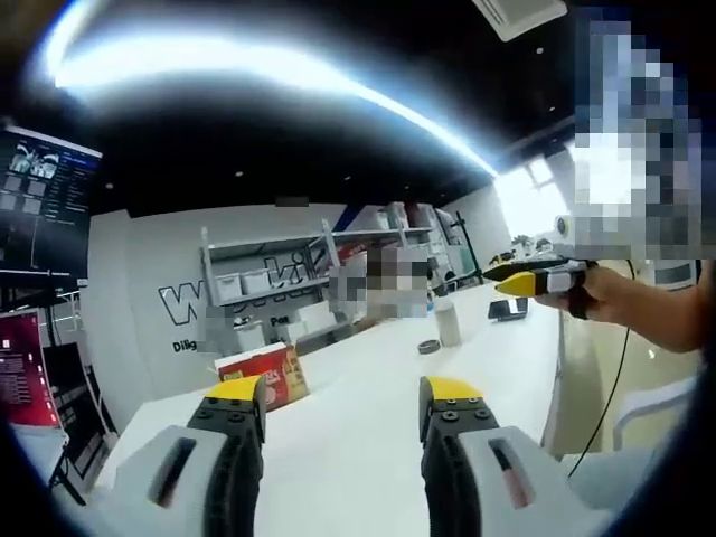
point-to-point distance the surface at x=170, y=374–the surface at x=276, y=203	2.81 meters
camera-to-surface at x=309, y=241 distance	3.09 meters
range offset the surface at x=170, y=374 behind the surface at x=194, y=111	0.57 meters
the surface at x=454, y=351 or the surface at x=354, y=129 nearer camera	the surface at x=454, y=351
lens-to-surface at x=276, y=203 distance	3.39 meters
